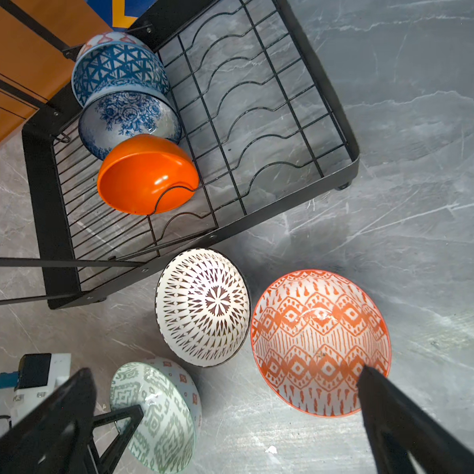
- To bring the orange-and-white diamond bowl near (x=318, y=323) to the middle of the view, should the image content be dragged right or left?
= left
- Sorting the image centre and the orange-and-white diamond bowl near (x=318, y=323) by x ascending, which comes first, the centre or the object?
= the centre
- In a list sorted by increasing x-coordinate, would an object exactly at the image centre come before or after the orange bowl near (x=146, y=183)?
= after
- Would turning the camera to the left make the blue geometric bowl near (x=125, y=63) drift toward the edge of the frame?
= no
